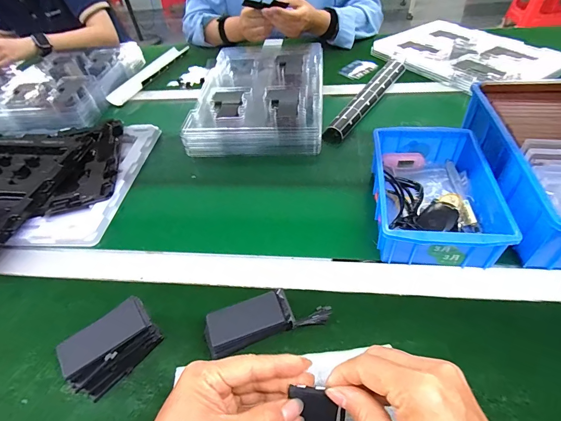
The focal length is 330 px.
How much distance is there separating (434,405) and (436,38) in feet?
2.74

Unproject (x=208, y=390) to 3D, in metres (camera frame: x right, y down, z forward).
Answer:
(-0.048, 0.120, 0.216)

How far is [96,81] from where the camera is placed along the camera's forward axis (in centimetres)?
71.6

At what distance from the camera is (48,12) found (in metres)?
1.03

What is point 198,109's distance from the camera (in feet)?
1.95

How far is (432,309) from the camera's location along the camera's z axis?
1.103 ft

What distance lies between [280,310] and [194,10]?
3.021ft

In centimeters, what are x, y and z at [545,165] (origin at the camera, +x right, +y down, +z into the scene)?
(29.6, -5.0, 36.1)

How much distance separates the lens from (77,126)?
2.068 feet

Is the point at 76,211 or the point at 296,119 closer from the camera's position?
the point at 76,211

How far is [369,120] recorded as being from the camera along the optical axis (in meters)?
0.60

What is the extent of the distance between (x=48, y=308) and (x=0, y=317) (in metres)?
0.05

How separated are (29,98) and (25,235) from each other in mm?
403

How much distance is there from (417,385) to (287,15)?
2.491 ft

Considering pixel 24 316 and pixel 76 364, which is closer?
pixel 76 364

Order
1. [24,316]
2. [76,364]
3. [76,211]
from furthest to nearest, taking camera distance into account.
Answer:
1. [76,211]
2. [24,316]
3. [76,364]

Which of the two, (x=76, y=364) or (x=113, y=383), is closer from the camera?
(x=76, y=364)

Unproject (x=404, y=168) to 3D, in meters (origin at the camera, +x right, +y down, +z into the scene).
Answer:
(0.184, -0.063, 0.479)

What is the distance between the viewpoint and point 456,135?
1.486 ft

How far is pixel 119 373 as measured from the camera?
31.0 centimetres

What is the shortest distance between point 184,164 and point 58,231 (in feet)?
0.72

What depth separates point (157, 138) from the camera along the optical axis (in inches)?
24.08

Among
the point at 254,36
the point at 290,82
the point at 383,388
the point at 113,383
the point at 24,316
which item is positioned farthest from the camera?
the point at 254,36
